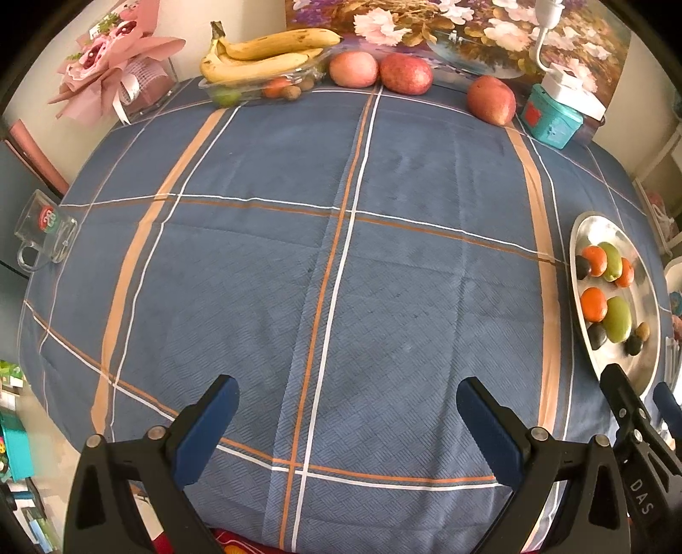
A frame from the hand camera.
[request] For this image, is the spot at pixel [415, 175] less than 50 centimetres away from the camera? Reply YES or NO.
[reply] YES.
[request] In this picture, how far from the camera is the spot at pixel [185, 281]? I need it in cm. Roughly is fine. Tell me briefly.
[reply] That's 21 centimetres.
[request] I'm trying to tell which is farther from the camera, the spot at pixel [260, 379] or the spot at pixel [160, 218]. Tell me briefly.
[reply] The farther one is the spot at pixel [160, 218].
